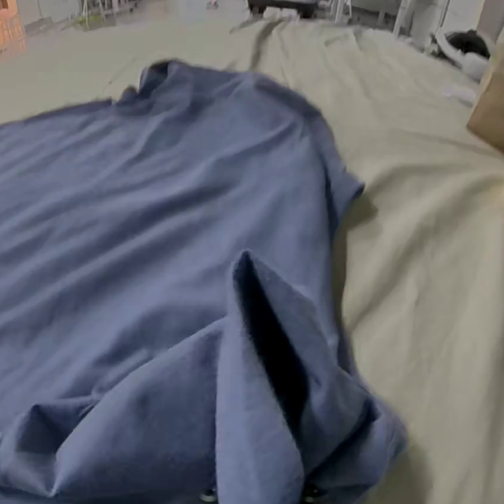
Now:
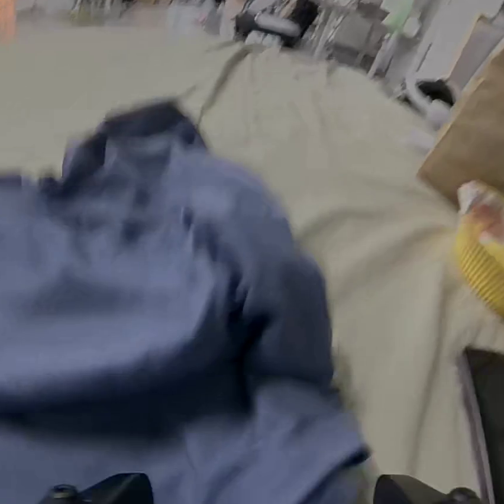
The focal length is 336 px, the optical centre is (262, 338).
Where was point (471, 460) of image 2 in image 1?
out of view
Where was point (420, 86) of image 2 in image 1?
[451, 39]
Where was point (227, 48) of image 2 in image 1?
[250, 26]
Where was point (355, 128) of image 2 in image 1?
[397, 87]
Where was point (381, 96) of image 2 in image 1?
[415, 53]
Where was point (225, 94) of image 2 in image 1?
[262, 67]
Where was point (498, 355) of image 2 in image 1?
out of view
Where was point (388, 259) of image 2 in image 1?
[452, 212]
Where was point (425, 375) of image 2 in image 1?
[502, 324]
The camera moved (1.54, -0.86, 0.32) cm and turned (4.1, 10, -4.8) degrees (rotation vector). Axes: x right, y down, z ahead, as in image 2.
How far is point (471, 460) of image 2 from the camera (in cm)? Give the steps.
Same point in image 1: out of view, so can't triangulate
Depth by eye ≈ 19.5 cm
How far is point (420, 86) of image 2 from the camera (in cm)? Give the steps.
Same point in image 1: (451, 39)
Lens distortion: too large to triangulate
Depth by eye ≈ 64.0 cm
